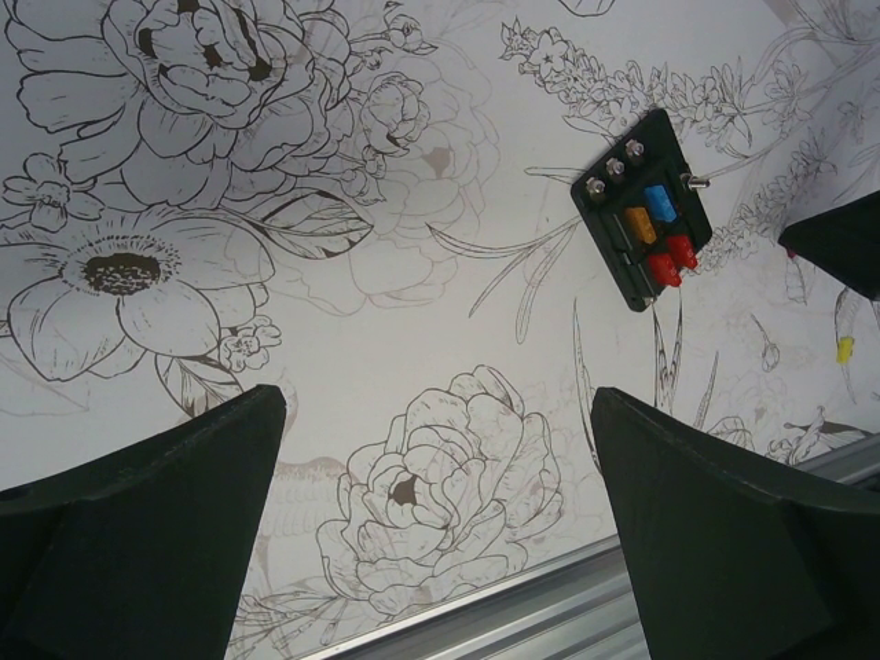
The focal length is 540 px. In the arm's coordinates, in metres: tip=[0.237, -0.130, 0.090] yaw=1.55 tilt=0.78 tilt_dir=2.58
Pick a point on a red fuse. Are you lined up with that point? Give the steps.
Red fuse: at (682, 253)
Where the gripper would land if it went straight down: (330, 332)
Offset right in the picture ≈ 0.173 m
Offset up in the picture ≈ 0.028 m
Picture right, in the arm's axes = (cos(yaw), sin(yaw)) = (cos(1.55), sin(1.55)) = (0.021, 1.000)
Picture up, in the arm's axes = (-sin(yaw), cos(yaw)) = (-1.000, 0.021)
Move = offset right × picture right + offset up × picture up = 0.173 × (0.021, 1.000) + 0.028 × (-1.000, 0.021) = (-0.024, 0.174) m
Goal = tip + move = (0.237, -0.130) + (-0.024, 0.174) = (0.213, 0.044) m
Length of the move = √((-0.024)² + 0.174²) = 0.176 m
Lined up (within 0.02 m)? 0.176 ≥ 0.02, so no
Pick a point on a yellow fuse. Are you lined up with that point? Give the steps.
Yellow fuse: at (637, 216)
Where the gripper would land if it went straight down: (330, 332)
Offset right in the picture ≈ 0.140 m
Offset up in the picture ≈ 0.047 m
Picture right, in the arm's axes = (cos(yaw), sin(yaw)) = (cos(1.55), sin(1.55)) = (0.021, 1.000)
Picture up, in the arm's axes = (-sin(yaw), cos(yaw)) = (-1.000, 0.021)
Move = offset right × picture right + offset up × picture up = 0.140 × (0.021, 1.000) + 0.047 × (-1.000, 0.021) = (-0.044, 0.141) m
Goal = tip + move = (0.237, -0.130) + (-0.044, 0.141) = (0.193, 0.011) m
Length of the move = √((-0.044)² + 0.141²) = 0.148 m
Lined up (within 0.02 m)? 0.148 ≥ 0.02, so no
